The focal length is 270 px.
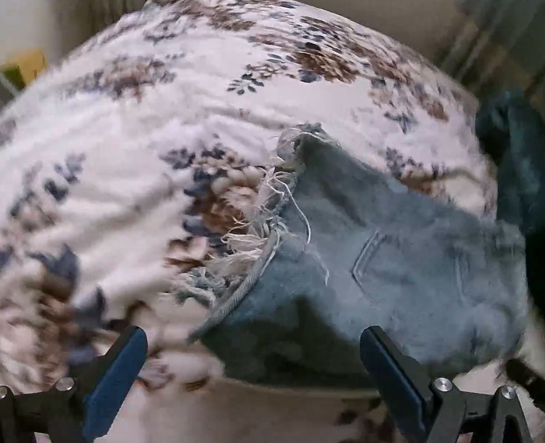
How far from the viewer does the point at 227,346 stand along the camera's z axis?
174 millimetres

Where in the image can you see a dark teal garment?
(543,198)

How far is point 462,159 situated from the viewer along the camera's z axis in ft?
1.95

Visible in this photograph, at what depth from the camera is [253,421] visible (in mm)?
236

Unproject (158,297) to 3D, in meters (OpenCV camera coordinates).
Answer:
(-0.131, 0.085, 0.278)

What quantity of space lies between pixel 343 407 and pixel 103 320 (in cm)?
31.0

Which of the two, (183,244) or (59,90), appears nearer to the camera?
(183,244)

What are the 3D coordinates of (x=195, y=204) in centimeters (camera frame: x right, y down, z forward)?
(-10.2, -2.4, 34.7)

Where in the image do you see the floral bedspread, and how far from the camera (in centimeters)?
(76, 198), 31.1 centimeters

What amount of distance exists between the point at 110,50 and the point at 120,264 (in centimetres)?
64.3

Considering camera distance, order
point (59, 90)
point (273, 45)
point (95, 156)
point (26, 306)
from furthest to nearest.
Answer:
1. point (273, 45)
2. point (59, 90)
3. point (95, 156)
4. point (26, 306)

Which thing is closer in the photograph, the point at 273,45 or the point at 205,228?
the point at 205,228

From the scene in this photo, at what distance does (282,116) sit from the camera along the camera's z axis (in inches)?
18.83

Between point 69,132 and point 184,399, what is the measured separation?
48.2 cm

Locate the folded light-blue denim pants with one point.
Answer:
(381, 268)

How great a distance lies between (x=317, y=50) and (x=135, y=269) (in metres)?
0.75

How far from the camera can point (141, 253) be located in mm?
298

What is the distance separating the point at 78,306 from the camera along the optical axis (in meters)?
0.25

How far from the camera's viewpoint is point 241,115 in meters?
0.46

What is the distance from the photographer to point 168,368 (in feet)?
0.80
